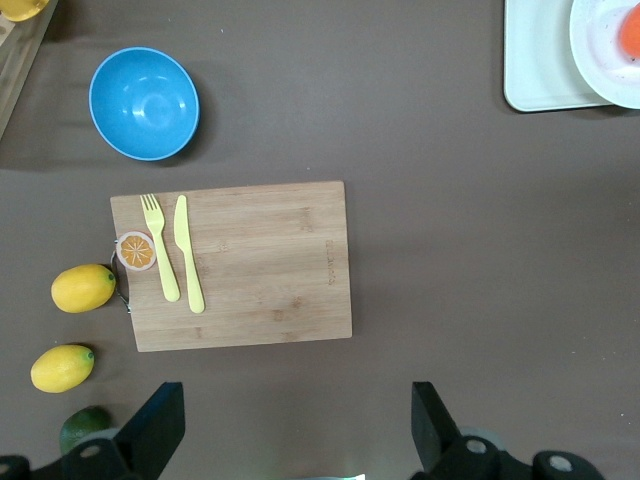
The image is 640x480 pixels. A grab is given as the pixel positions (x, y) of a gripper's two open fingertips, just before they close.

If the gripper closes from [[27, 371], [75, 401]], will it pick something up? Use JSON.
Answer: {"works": false, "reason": "slips"}

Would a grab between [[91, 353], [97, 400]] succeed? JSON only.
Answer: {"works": false, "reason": "slips"}

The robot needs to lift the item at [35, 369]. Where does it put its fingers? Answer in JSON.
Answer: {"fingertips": [[45, 344], [88, 385]]}

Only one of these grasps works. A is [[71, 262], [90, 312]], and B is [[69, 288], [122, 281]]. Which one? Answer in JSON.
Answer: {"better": "A", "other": "finger_hits_object"}

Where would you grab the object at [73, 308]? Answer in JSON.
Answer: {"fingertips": [[70, 260], [104, 310]]}

